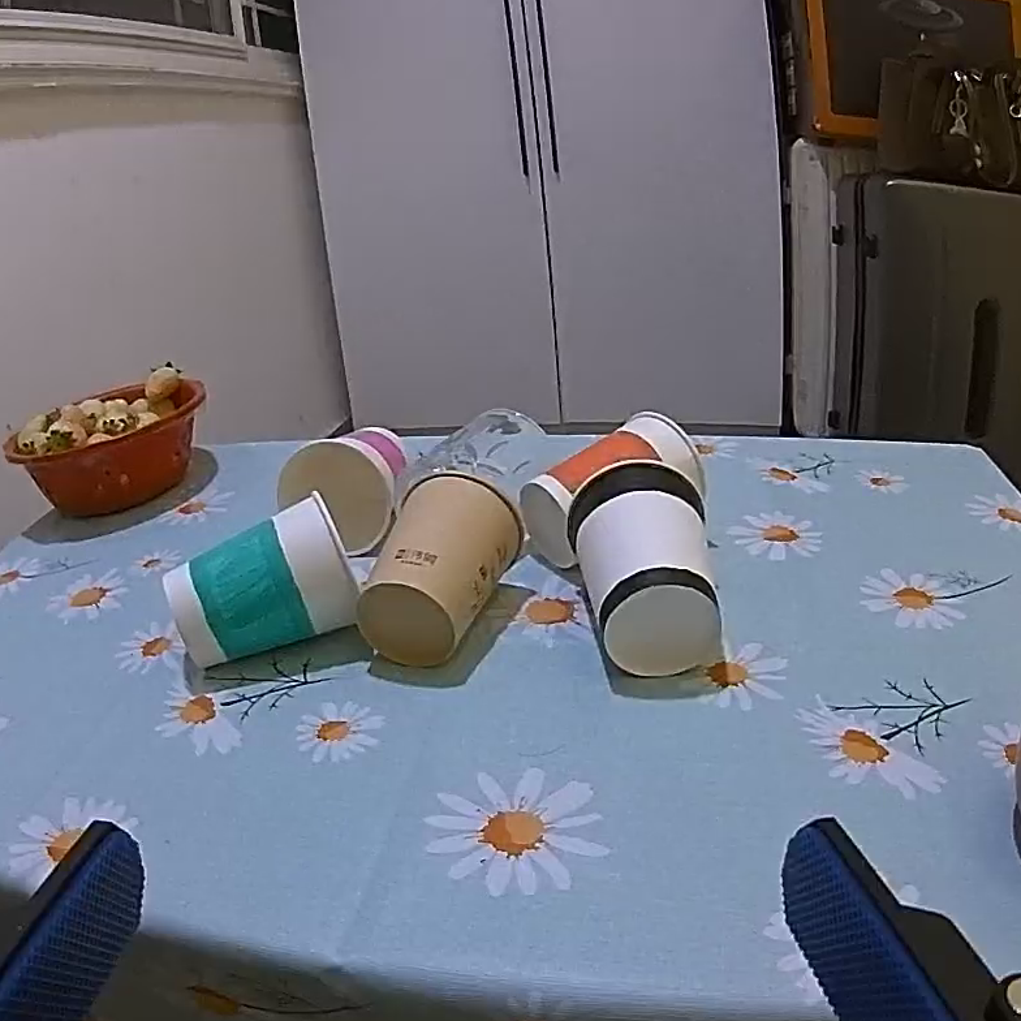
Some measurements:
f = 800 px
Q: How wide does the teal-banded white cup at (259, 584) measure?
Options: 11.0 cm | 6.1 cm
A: 6.1 cm
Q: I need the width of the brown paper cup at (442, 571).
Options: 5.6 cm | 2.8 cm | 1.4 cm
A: 5.6 cm
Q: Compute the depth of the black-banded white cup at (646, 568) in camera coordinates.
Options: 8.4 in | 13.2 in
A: 13.2 in
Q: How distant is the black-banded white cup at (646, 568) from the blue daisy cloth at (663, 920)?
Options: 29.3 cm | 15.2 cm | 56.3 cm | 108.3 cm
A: 15.2 cm
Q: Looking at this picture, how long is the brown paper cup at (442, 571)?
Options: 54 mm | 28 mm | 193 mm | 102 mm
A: 102 mm
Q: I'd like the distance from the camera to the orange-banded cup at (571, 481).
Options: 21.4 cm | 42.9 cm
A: 42.9 cm
